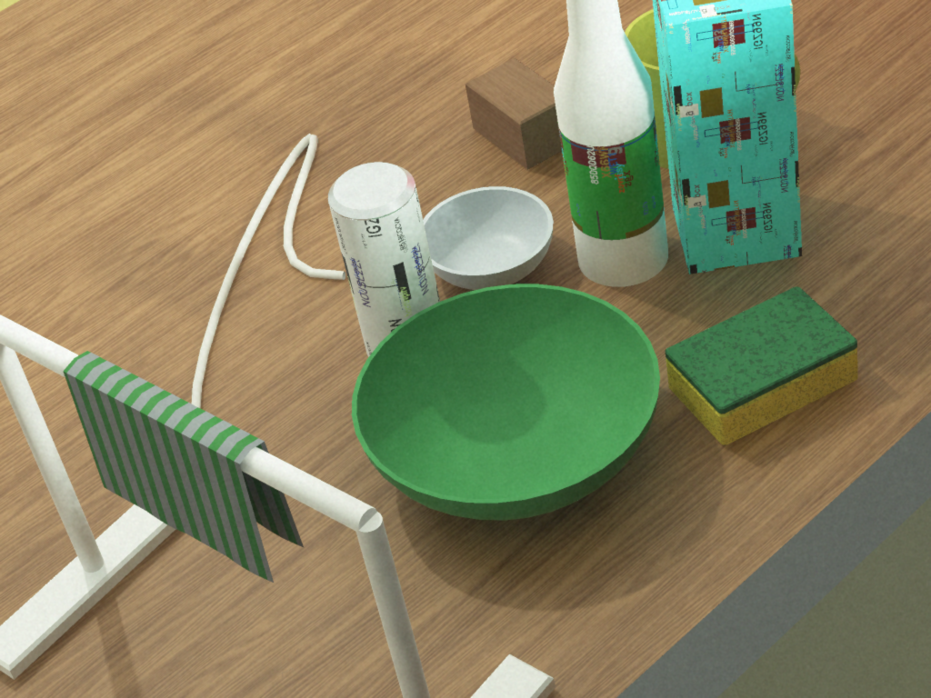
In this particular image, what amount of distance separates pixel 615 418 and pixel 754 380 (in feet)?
0.281

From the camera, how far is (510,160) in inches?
53.44

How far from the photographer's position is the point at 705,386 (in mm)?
1116

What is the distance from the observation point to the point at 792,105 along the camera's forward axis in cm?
115.4

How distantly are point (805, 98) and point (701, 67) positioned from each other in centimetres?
25.0

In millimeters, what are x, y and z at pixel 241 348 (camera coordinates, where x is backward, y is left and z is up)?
(-1253, 147, 0)

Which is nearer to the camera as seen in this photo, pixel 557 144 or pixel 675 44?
pixel 675 44

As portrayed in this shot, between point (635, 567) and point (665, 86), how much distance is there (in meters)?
0.313

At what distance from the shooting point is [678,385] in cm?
114.7

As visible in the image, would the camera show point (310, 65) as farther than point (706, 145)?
Yes

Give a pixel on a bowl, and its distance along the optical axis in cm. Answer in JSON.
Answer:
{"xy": [488, 236], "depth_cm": 129.1}

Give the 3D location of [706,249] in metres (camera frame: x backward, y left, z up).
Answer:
(-1.226, -0.155, 0.064)

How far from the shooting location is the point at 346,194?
3.724ft

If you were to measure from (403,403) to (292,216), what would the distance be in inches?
9.17

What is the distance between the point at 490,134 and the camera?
4.489 ft

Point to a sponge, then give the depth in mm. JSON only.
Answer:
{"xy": [761, 364], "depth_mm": 1122}

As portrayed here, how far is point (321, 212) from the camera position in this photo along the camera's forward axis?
1346mm

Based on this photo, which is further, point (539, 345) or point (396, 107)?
point (396, 107)

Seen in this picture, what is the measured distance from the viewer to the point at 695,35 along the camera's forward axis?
111.5cm
